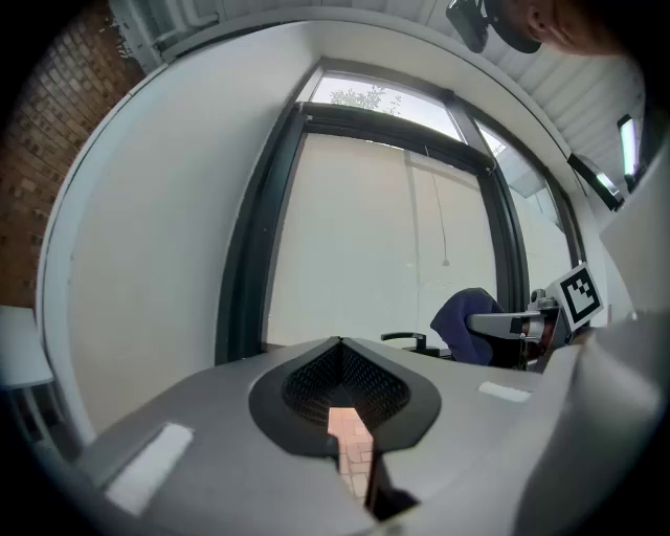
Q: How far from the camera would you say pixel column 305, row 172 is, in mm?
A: 478
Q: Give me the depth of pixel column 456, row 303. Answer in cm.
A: 19.7
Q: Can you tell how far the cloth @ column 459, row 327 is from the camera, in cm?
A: 18.2
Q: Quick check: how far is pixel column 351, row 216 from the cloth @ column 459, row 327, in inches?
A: 15.0
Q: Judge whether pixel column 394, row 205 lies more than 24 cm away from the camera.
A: Yes.
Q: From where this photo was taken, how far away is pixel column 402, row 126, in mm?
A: 436
